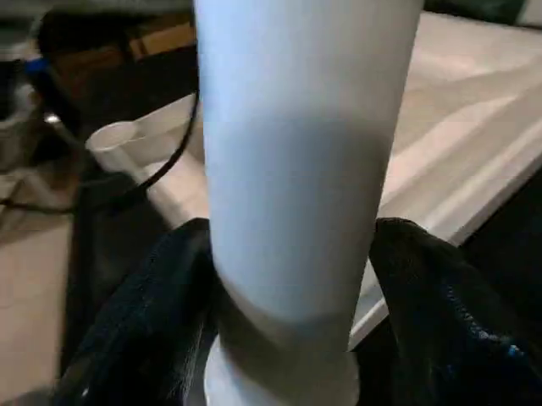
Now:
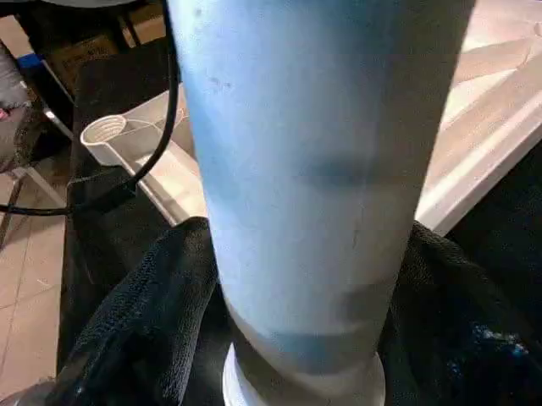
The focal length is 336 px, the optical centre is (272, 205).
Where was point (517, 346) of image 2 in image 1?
on the gripper
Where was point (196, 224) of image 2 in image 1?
on the gripper
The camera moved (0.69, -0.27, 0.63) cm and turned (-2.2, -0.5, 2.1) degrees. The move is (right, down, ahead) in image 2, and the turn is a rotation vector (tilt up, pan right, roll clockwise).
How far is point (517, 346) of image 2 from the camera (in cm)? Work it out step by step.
In image 1: it moves with the camera, so can't triangulate
Estimated depth ≈ 5.6 cm
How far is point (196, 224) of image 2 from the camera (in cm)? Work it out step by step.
In image 1: it moves with the camera, so can't triangulate
Estimated depth ≈ 9.3 cm
